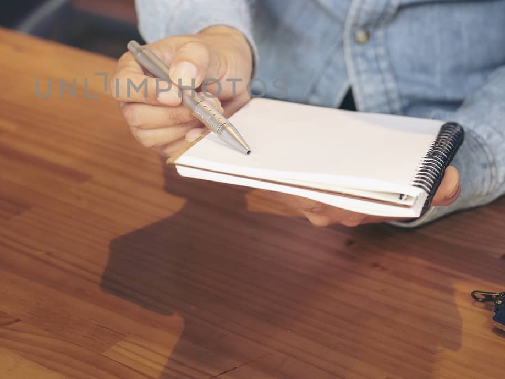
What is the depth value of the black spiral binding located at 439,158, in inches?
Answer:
~37.8 in
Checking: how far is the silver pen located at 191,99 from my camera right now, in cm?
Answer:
~103.4 cm
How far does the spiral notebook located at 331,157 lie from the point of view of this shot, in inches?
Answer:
~38.2 in
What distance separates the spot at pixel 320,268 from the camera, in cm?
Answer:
~98.4 cm
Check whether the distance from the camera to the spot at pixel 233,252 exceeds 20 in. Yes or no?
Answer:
yes
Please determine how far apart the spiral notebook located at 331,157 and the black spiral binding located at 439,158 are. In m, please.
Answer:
~0.075 m
